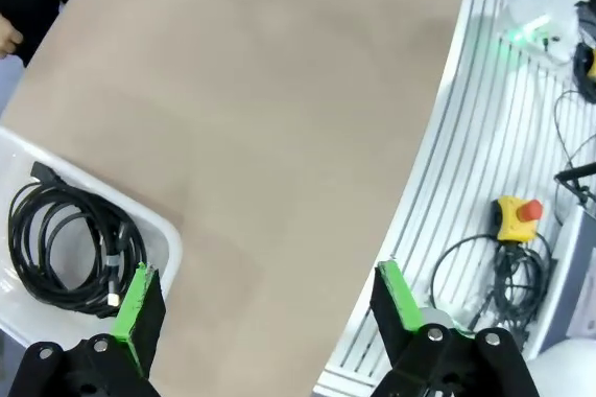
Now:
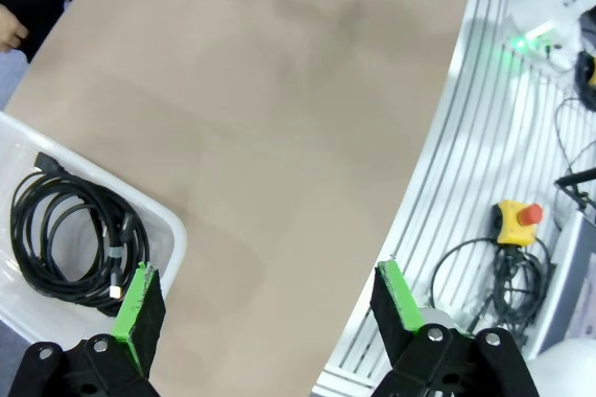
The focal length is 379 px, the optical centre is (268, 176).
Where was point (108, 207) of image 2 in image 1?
[103, 216]
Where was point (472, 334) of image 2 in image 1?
[473, 333]
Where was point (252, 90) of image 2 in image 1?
[245, 93]
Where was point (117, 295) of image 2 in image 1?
[115, 302]
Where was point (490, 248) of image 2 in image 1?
[490, 244]
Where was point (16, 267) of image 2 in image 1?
[15, 276]
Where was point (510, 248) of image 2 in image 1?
[511, 244]
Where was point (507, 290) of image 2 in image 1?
[508, 287]
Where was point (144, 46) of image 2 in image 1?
[136, 51]
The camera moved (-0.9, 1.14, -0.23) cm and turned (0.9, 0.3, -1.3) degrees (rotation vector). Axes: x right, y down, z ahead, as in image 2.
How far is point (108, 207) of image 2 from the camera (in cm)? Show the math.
Same point in image 1: (103, 216)
Lens distortion: too large to triangulate
Depth: about 40.1 cm
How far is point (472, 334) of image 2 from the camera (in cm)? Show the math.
Same point in image 1: (473, 333)
Lens distortion: too large to triangulate
Depth: about 56.0 cm
